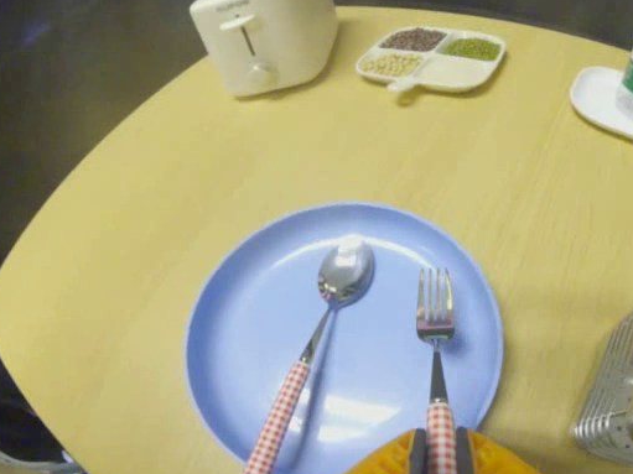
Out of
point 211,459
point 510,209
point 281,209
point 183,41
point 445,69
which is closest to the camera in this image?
point 211,459

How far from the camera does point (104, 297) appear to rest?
1.254 ft

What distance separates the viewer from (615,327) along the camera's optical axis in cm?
20.7

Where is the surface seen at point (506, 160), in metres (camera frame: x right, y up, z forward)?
(0.161, 0.081, 0.323)

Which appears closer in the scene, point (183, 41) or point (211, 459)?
point (211, 459)

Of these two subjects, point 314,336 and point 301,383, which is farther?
point 314,336

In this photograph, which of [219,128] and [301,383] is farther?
[219,128]

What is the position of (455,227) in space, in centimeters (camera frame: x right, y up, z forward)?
(10.5, 1.0, 29.8)

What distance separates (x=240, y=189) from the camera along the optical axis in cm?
39.3

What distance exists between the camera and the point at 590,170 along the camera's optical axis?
0.292 meters

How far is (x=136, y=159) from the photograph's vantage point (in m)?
0.502

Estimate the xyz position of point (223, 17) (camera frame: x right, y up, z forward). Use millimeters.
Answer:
(-126, 274, 382)

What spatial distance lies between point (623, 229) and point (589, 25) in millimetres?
449

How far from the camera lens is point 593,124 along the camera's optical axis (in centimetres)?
32.4

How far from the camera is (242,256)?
0.302 metres

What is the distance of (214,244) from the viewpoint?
1.191 feet

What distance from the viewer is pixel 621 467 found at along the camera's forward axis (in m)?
0.157

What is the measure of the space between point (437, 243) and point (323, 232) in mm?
87

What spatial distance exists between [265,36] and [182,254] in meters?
0.276

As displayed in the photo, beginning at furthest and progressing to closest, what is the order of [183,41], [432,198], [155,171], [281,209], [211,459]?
[183,41]
[155,171]
[281,209]
[432,198]
[211,459]

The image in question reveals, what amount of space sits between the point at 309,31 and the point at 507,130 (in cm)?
26.4

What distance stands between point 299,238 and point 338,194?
6.6 cm

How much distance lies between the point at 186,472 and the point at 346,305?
20.1 centimetres
